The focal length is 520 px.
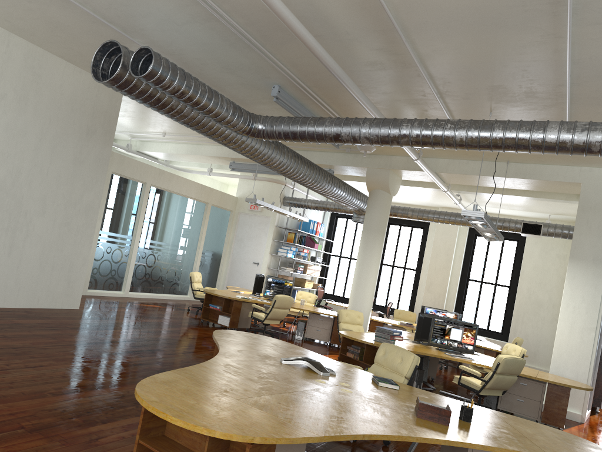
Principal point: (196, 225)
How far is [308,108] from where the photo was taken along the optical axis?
921 centimetres

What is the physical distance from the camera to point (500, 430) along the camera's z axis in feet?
13.4

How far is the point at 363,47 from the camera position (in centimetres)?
632

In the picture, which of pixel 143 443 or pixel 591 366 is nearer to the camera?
pixel 143 443

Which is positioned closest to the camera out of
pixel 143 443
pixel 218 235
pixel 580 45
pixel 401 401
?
pixel 143 443

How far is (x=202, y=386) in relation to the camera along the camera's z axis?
3.61 m

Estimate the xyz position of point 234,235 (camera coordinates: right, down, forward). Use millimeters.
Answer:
(1254, 320, 17201)

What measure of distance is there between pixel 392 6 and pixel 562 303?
7.06 metres

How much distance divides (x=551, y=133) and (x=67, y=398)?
5589mm

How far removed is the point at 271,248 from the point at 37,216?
894 cm

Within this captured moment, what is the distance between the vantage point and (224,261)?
17.2 m

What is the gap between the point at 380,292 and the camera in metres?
23.9

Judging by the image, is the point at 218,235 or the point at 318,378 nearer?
the point at 318,378

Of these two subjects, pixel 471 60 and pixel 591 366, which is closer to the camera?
pixel 471 60

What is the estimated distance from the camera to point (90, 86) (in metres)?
9.76

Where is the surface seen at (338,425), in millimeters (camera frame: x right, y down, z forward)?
(913, 1279, 3351)

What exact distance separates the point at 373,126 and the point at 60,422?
4.89m

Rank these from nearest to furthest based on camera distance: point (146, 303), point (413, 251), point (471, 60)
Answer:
point (471, 60) < point (146, 303) < point (413, 251)

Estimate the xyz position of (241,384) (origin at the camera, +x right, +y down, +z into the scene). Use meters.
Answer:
(0.34, 1.18, 3.90)

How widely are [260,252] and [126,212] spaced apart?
519 centimetres

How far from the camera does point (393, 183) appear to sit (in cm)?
1169

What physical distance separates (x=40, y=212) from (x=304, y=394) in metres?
6.57

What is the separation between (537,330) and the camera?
49.7ft
